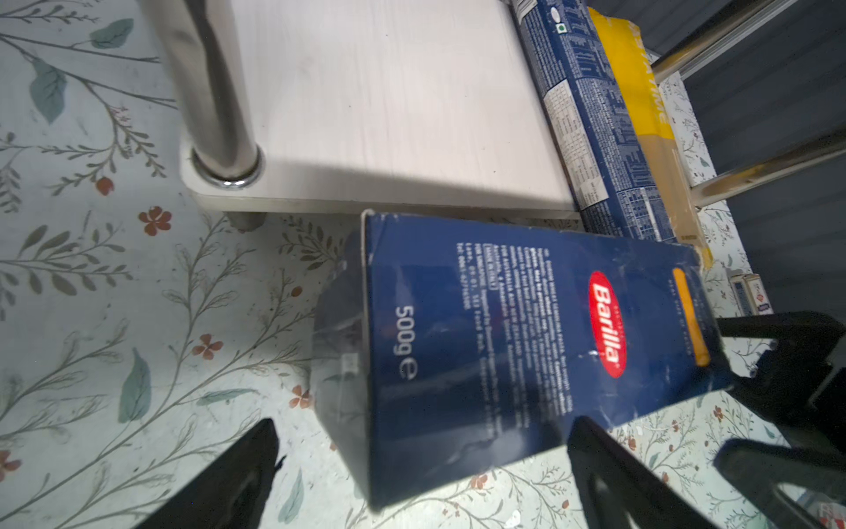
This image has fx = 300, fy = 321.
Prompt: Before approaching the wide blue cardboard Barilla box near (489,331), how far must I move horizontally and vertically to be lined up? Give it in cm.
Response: right 2.1 cm and up 2.8 cm

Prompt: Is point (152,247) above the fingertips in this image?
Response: yes

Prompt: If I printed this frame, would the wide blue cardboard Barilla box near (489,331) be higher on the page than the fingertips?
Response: yes

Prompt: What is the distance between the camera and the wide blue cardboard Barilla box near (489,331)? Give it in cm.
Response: ~9.4 cm

